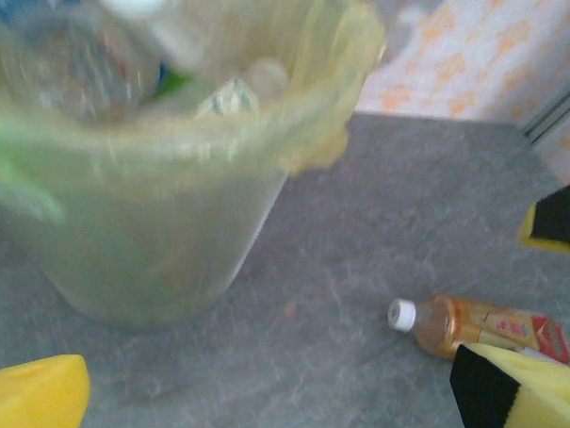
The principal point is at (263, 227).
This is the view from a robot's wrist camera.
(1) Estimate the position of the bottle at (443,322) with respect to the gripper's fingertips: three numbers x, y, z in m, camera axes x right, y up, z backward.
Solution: (0.185, -0.065, -0.289)
